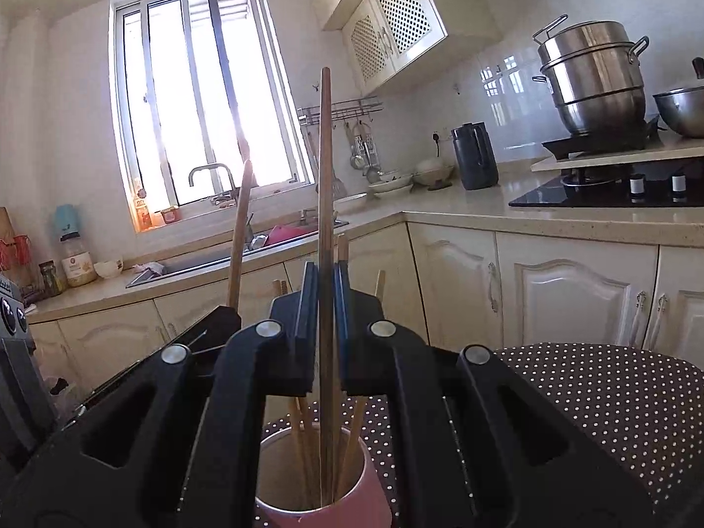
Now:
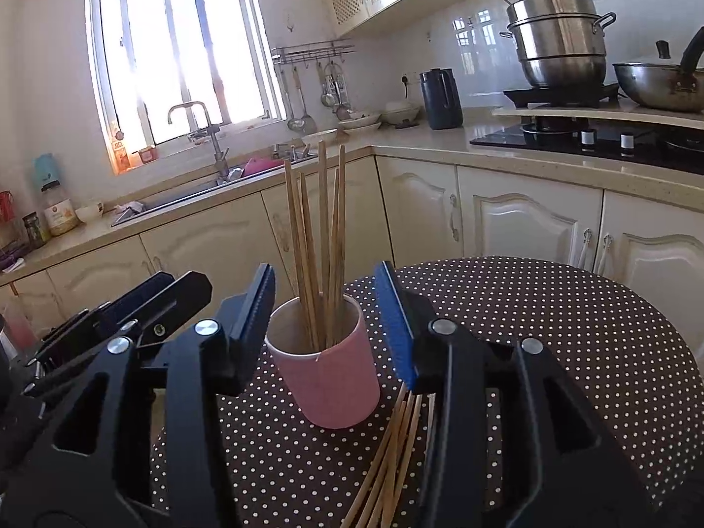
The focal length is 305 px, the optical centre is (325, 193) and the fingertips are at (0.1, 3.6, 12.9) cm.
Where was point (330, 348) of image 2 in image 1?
[329, 505]
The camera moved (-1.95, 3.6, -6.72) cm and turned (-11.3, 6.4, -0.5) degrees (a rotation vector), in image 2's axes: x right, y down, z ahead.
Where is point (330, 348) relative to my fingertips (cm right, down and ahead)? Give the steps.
In image 1: (329, 505)
Lens distortion: too large to triangulate
Depth ≈ 18.7 cm
Right of the camera ≈ 0.4 cm
Down from the camera ≈ 10.5 cm
From the fingertips = (right, down, depth) - fingertips = (0.4, 10.5, 18.7) - (0.1, 3.6, 12.9) = (0.3, 6.9, 5.8) cm
Between the fingers? no
